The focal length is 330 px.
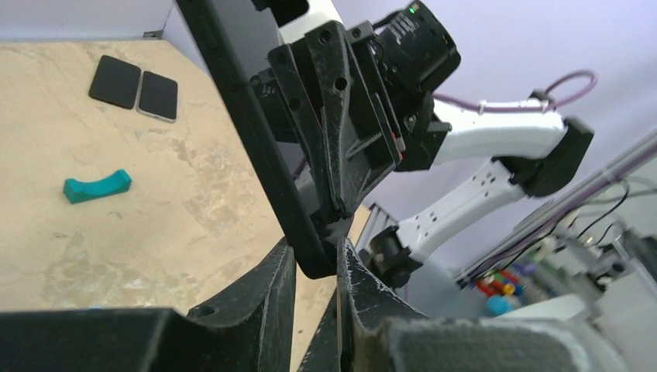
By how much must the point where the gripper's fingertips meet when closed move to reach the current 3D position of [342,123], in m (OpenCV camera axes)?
(0.013, -0.060, 0.033)

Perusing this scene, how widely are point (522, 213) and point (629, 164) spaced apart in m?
0.217

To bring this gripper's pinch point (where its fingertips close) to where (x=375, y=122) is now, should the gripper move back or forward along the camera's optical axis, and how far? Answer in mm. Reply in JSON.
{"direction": "forward", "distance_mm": 66}

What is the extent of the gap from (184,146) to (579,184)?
818 millimetres

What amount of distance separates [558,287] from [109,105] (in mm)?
1496

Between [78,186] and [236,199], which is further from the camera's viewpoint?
[236,199]

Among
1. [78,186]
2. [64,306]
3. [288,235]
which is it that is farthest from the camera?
[78,186]

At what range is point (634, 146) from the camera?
646 millimetres

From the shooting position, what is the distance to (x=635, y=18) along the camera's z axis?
1.920 feet

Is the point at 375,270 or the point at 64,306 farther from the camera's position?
the point at 375,270

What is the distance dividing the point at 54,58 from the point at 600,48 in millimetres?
998

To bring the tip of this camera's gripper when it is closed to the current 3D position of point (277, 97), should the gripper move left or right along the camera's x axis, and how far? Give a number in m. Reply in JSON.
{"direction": "left", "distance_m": 0.028}

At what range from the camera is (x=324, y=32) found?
7.81 inches

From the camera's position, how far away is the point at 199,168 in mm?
616

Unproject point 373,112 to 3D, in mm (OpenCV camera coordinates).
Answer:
(26, -49, 212)

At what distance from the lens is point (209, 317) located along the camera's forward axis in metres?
0.067

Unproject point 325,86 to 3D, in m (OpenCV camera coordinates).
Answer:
(-0.005, -0.060, 0.195)

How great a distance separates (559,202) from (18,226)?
3.047 feet

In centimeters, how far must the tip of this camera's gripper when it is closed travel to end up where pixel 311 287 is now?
45.6

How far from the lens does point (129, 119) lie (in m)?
0.596

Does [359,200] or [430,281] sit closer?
[359,200]

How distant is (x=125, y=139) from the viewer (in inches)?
21.96

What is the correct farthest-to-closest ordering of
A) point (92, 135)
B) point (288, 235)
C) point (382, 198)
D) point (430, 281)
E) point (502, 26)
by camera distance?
point (382, 198) → point (430, 281) → point (502, 26) → point (92, 135) → point (288, 235)

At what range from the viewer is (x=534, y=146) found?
40.8 cm

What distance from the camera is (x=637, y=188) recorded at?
2.150 ft

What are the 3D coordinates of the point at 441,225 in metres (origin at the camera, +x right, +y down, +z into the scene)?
(0.170, 0.058, 0.524)

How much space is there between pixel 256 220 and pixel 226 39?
0.523m
